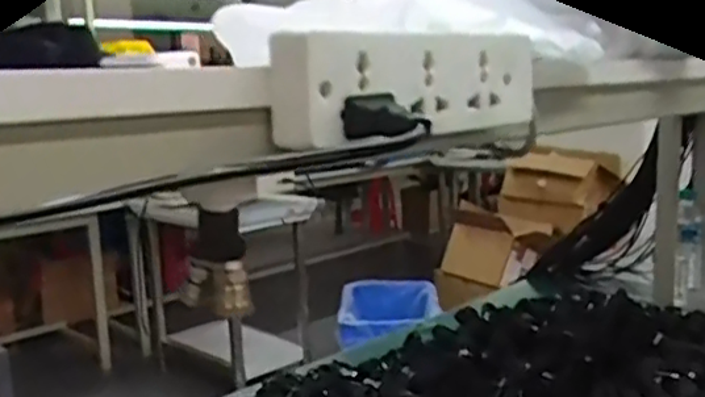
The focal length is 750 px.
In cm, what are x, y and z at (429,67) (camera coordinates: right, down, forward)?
(3.7, -6.2, 35.6)

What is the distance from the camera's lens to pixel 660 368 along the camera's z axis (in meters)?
0.903

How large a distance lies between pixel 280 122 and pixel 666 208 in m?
1.316

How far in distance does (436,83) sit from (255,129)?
3.52 inches

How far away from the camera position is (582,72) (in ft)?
1.578

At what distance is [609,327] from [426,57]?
0.754 meters

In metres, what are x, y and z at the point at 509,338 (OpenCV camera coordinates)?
(0.201, 0.179, 0.956)

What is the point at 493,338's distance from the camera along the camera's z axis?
97.1 cm

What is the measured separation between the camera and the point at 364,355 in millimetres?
1209

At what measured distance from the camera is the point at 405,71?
34.6 cm

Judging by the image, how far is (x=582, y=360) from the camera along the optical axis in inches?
36.44

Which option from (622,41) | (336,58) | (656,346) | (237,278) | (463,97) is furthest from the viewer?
(656,346)

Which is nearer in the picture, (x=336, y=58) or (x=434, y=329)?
(x=336, y=58)

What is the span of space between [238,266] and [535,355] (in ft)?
1.938

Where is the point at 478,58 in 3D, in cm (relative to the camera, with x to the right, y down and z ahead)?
(6.4, -7.1, 37.7)

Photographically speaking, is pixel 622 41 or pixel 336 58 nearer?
pixel 336 58

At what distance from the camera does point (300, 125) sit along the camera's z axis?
0.313m

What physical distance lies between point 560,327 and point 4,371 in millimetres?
1859

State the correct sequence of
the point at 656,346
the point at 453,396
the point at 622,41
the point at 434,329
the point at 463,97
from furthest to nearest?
1. the point at 434,329
2. the point at 656,346
3. the point at 453,396
4. the point at 622,41
5. the point at 463,97

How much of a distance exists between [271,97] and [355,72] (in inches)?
1.49

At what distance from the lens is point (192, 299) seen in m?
0.473

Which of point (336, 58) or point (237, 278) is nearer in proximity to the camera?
point (336, 58)

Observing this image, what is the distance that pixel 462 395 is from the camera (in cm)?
86.7
